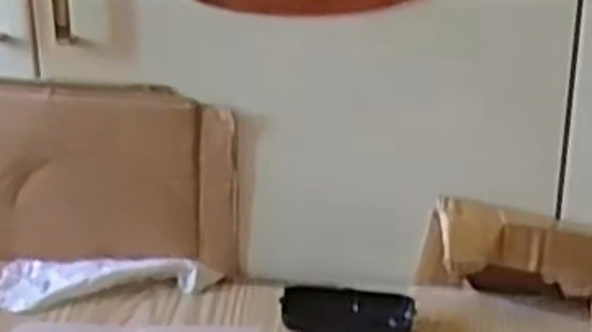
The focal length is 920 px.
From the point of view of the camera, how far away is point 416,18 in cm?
79.0

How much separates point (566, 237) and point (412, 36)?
21.6 centimetres

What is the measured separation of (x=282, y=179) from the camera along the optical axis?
84.1 centimetres

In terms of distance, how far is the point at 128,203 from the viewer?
0.85m

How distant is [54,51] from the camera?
2.650 ft

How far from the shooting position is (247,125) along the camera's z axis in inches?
32.14

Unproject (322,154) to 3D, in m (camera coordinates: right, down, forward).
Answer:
(0.024, -0.011, 0.836)

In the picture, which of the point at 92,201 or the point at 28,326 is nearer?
the point at 28,326

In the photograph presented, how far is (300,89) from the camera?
808mm

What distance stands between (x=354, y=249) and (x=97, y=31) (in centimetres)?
30.9

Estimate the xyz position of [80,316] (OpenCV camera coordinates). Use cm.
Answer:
(-18.9, 13.1, 81.0)

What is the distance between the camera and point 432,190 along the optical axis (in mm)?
845

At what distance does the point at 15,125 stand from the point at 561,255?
0.49 meters

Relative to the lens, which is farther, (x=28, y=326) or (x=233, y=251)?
(x=233, y=251)

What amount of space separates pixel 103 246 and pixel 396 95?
308mm

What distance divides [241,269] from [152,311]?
0.10 m

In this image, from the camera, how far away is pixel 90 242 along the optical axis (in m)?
0.87

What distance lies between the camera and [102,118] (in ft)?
2.63

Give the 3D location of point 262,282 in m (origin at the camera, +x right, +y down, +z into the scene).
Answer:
(-0.031, 0.107, 0.857)

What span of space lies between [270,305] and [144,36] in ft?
0.85

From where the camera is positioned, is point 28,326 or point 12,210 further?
point 12,210
